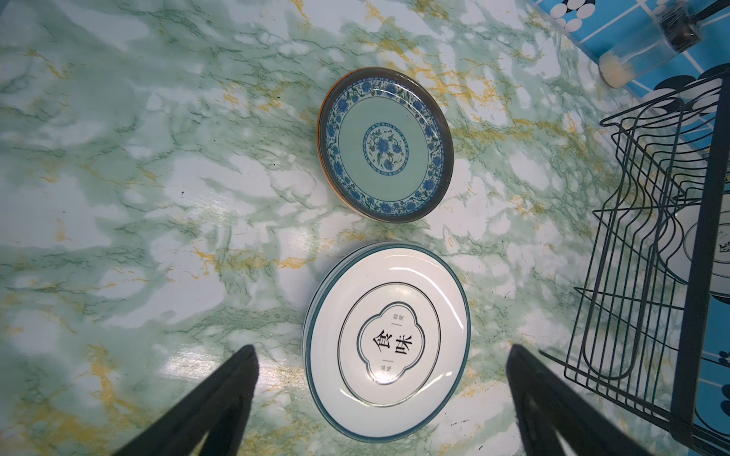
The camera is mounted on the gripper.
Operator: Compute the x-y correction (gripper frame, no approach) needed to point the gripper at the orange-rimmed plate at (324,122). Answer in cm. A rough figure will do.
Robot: left: 5 centimeters; up: 5 centimeters
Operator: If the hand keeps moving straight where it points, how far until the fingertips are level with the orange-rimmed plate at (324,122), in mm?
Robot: 183 millimeters
